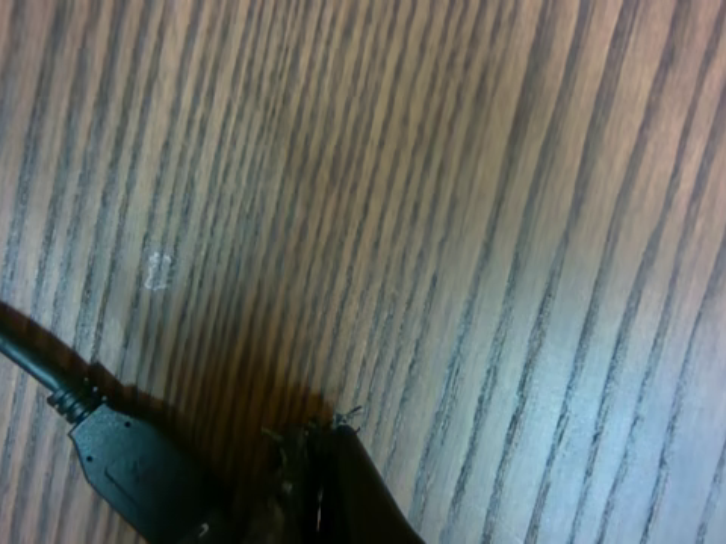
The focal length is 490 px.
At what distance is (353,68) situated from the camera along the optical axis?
0.094 metres

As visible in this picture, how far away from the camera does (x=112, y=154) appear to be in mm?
89

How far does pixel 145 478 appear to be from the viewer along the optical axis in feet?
0.302

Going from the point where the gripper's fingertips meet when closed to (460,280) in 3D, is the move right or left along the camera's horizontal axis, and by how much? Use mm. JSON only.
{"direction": "right", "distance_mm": 26}

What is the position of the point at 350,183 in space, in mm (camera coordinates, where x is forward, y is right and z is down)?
(95, -3, -17)

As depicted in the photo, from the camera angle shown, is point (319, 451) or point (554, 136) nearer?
point (319, 451)

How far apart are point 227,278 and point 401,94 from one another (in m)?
0.049

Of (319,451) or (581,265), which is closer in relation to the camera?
(319,451)

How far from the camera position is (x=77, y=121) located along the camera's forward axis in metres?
0.088

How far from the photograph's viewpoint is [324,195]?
95mm

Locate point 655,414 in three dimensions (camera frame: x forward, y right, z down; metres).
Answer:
(0.107, 0.062, 0.030)

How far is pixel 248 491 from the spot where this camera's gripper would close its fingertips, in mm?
19

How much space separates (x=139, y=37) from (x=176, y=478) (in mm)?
85

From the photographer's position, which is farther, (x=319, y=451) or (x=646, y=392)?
(x=646, y=392)

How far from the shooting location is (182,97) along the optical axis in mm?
90

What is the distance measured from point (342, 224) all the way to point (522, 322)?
4.2cm

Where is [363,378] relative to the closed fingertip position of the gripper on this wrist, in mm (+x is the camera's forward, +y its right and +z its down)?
(4, 7, -13)

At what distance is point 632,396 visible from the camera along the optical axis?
0.107 metres

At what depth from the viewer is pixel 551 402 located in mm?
104

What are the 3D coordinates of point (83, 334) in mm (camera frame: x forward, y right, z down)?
(91, -54, 12)

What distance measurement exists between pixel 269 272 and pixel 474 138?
48 millimetres

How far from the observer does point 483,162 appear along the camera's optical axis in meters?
0.098

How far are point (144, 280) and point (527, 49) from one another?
3.42 inches

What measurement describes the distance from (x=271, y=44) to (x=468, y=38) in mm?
38
